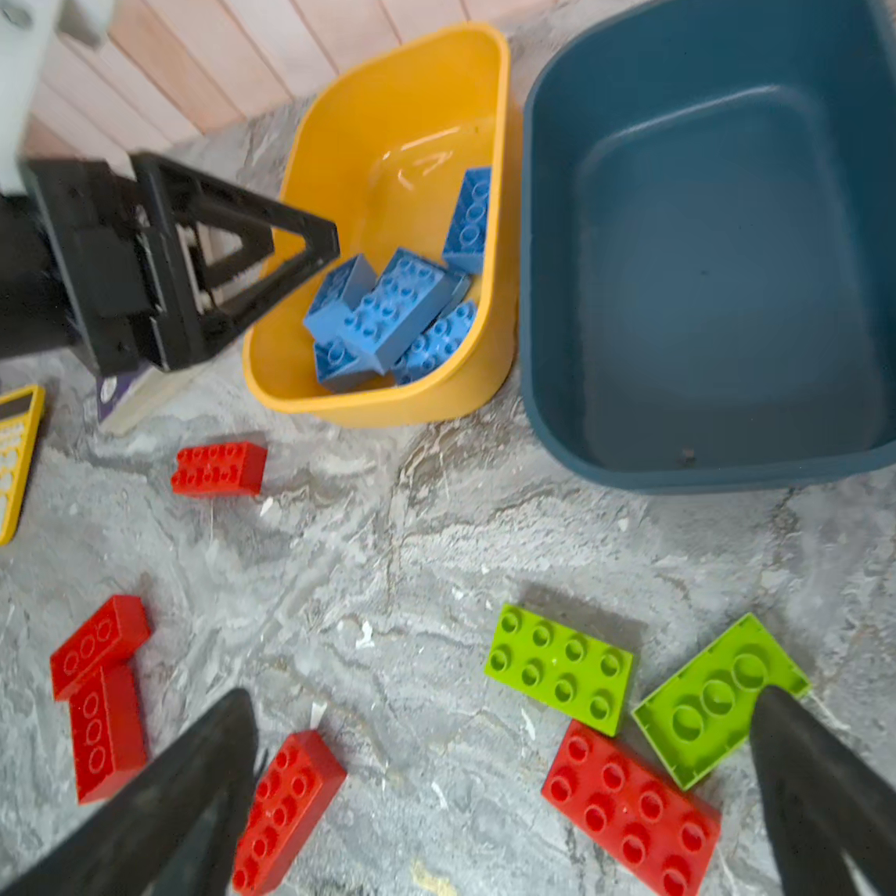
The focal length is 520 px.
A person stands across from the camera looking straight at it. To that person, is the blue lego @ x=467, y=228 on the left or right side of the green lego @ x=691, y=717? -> right
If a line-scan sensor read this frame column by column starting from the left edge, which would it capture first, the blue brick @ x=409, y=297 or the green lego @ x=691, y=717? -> the blue brick
